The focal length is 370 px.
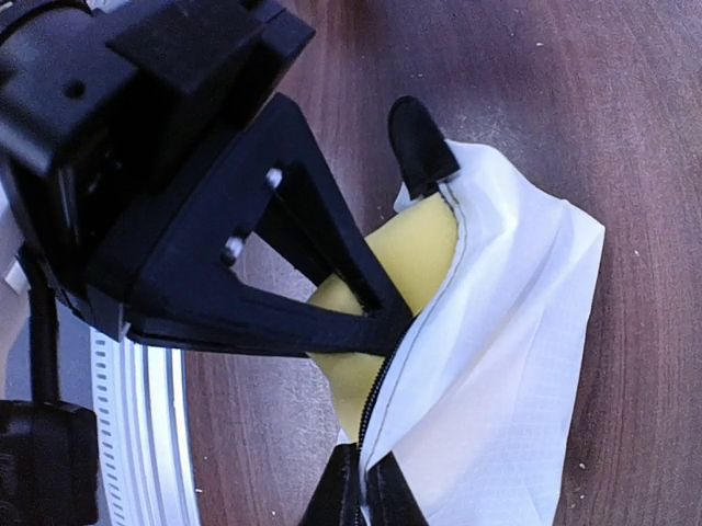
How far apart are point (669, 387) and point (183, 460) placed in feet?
1.136

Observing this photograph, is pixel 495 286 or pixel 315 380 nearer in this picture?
pixel 495 286

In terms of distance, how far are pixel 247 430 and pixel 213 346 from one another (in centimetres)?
17.9

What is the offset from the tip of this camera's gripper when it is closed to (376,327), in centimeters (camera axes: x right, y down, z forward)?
(0.4, -3.6, 1.0)

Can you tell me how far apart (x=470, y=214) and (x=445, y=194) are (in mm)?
10

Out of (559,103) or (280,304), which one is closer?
(280,304)

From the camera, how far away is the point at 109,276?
53 mm

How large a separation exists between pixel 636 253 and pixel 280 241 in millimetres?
202

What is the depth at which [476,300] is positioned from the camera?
10.0 cm

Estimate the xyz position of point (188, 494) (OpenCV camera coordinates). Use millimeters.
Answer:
(-136, 190, 239)

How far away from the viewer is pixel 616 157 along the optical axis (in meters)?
0.191

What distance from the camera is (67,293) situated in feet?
0.213

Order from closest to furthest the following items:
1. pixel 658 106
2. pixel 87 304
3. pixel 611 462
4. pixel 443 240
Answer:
pixel 87 304, pixel 443 240, pixel 611 462, pixel 658 106

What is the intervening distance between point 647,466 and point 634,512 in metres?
0.033

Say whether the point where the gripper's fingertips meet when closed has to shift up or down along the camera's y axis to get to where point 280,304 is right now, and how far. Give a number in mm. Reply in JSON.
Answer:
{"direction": "up", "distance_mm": 45}

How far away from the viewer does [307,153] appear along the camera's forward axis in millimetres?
93

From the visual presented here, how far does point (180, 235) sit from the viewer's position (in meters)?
0.062

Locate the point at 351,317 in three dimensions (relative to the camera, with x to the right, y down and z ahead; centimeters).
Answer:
(-0.1, 1.5, 9.6)

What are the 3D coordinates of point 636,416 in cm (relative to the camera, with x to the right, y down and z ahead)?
(16.6, 9.3, 16.3)

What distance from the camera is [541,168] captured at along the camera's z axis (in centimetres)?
20.5

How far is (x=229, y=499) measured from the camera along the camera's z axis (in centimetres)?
22.8

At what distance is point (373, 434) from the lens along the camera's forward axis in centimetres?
8.3

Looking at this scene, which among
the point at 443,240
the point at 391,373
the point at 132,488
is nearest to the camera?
the point at 391,373

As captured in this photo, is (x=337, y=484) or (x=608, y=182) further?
(x=608, y=182)

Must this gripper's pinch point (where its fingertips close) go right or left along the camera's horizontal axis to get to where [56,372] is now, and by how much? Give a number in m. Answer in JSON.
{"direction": "left", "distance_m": 0.066}

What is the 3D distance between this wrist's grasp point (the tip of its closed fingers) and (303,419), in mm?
143
